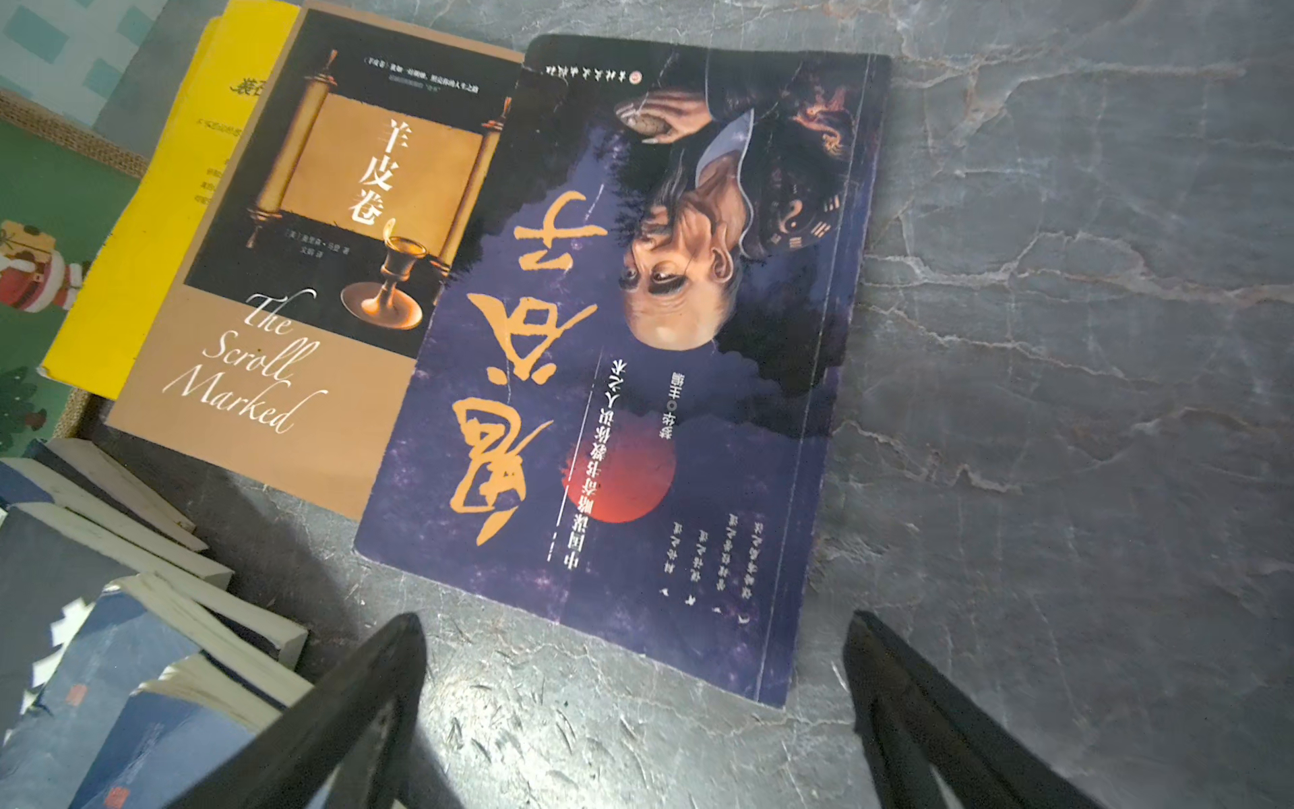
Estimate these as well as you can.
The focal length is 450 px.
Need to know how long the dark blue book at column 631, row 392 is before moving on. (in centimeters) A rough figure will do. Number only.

21

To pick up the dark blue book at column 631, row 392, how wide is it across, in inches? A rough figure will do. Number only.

6

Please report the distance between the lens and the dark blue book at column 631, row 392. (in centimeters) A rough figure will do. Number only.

16

